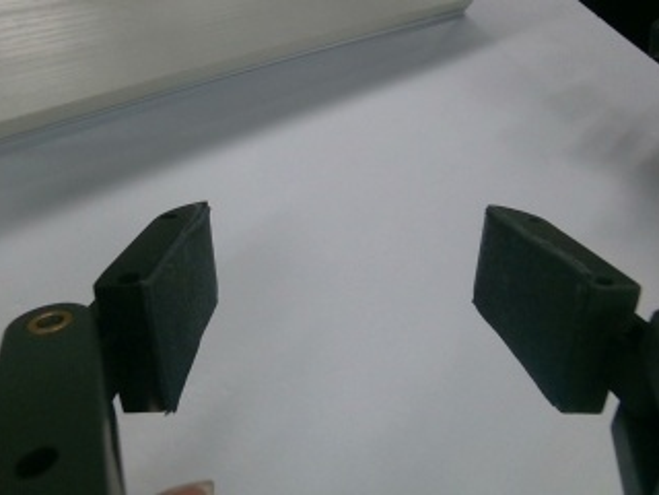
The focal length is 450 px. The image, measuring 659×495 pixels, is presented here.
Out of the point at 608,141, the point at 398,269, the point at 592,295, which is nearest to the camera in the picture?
the point at 592,295

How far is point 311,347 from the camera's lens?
196 millimetres

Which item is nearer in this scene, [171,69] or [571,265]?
[571,265]

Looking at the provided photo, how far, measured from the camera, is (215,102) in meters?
0.253

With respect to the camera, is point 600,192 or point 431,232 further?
point 600,192

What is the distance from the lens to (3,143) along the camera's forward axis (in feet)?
0.641

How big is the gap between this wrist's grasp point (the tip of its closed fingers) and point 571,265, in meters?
0.050

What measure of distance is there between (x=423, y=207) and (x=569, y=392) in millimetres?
187

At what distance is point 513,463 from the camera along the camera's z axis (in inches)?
7.81

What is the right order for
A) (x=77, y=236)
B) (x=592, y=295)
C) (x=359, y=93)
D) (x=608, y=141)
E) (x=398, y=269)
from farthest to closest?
(x=608, y=141), (x=359, y=93), (x=398, y=269), (x=77, y=236), (x=592, y=295)

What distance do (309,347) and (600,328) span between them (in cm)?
13.3

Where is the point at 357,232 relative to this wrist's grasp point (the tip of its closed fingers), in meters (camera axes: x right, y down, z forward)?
(0.013, -0.004, 0.131)

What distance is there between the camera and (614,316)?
0.255 ft

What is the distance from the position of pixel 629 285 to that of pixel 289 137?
20.8 centimetres

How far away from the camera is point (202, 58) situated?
0.248 metres

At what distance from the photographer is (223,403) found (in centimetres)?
17.2

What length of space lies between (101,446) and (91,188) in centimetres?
18.0

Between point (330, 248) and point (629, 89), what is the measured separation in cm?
38.6

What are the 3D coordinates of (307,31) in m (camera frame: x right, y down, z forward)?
(-0.014, -0.141, 0.291)

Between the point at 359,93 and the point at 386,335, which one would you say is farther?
the point at 359,93

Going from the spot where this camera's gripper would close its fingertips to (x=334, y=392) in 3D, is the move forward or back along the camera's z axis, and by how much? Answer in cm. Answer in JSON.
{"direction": "forward", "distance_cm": 8.1}

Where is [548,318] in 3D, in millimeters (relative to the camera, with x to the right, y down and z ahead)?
(42, 14, 86)

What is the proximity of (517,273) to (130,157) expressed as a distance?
18.9cm

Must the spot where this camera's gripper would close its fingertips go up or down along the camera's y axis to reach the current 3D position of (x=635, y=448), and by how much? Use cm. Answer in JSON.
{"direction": "down", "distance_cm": 3.5}

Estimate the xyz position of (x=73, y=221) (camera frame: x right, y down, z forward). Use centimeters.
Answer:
(-11.1, -1.1, 18.9)

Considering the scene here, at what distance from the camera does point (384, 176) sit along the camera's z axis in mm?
266

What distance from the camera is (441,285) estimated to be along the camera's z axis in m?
0.237
